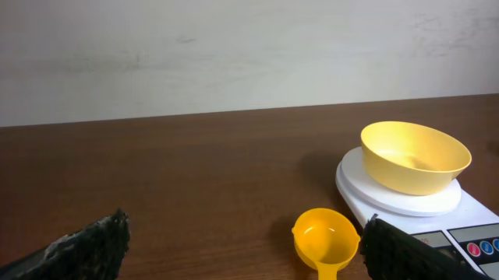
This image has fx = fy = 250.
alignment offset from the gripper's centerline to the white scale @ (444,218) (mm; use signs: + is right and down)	[223, 134]
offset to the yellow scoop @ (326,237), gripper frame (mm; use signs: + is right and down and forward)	[79, 133, 120]
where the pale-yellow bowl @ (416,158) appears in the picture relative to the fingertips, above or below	above
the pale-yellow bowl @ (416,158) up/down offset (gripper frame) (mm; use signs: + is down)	107
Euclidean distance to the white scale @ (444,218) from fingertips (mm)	300
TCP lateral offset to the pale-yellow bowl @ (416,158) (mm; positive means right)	236
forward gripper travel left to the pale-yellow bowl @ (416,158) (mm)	239
